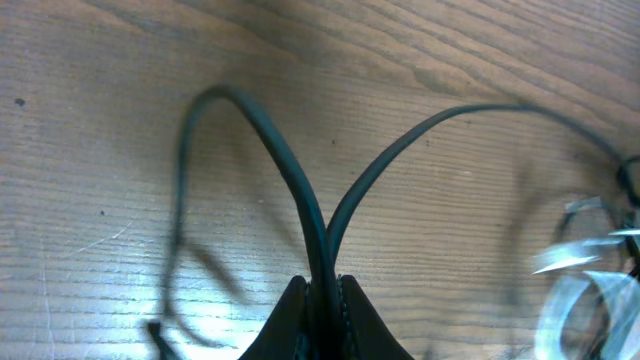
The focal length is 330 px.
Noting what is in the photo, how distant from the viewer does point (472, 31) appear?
23.1cm

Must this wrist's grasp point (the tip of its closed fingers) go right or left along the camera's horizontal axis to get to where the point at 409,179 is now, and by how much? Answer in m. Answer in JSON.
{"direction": "right", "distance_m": 0.059}

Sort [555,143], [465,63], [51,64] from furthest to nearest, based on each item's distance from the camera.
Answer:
1. [555,143]
2. [465,63]
3. [51,64]

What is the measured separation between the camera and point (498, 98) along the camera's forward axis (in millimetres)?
239

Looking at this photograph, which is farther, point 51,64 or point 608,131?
point 608,131

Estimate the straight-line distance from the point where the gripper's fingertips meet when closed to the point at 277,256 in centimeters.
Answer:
9.7

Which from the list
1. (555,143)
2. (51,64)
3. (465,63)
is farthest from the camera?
(555,143)

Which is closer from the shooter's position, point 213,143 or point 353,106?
point 213,143

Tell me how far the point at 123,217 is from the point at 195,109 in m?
0.07

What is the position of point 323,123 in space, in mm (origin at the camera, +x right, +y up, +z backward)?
(1, 35, -197)

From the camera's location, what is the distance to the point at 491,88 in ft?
0.78

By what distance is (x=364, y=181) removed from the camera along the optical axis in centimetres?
20.5

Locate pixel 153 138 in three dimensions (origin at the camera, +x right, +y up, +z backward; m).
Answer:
(-0.087, 0.022, -0.168)

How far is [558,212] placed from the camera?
25.8 cm

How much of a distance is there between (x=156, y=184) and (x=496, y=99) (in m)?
0.23

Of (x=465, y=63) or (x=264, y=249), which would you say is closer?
(x=264, y=249)

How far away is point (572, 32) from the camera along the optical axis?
26.2 cm

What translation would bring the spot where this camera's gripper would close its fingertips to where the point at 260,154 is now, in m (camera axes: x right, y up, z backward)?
(-0.034, 0.049, -0.090)

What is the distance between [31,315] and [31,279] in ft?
0.06

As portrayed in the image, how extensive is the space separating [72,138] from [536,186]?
0.30 metres

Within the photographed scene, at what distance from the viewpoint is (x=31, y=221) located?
0.498 feet

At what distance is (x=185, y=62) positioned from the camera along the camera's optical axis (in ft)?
0.57

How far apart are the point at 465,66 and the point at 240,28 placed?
15.5 centimetres

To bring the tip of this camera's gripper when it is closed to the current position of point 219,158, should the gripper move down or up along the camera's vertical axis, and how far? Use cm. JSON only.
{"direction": "up", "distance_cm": 4.6}

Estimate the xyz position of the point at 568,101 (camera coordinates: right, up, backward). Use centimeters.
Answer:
(20.0, 6.4, -26.1)

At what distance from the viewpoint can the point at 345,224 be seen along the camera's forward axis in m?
0.20

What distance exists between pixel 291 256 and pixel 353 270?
1.63 inches
